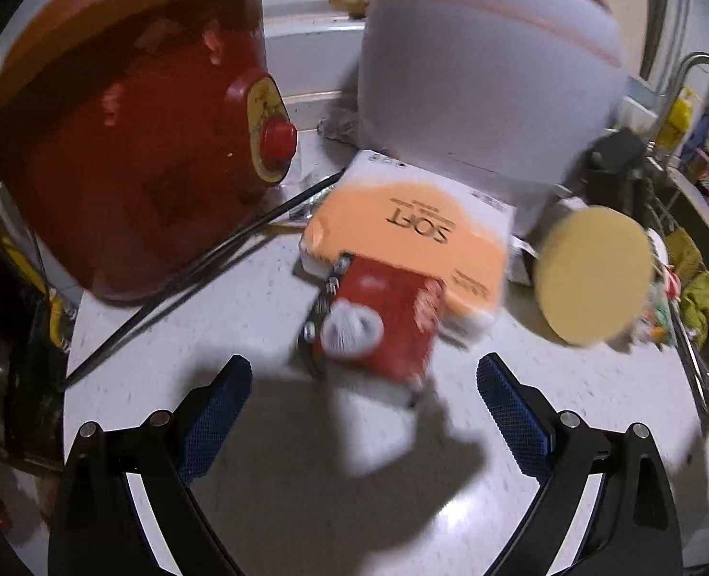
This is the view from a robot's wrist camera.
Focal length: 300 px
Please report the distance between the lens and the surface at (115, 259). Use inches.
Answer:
about 4.8 inches
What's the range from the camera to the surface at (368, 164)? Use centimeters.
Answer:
about 16.8 centimeters
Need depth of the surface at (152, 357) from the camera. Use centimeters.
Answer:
about 15.0 centimeters
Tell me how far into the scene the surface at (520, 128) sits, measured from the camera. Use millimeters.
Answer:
about 126 millimeters
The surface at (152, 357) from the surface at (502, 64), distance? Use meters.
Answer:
about 0.260 meters
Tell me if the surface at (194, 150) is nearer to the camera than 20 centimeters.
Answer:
yes
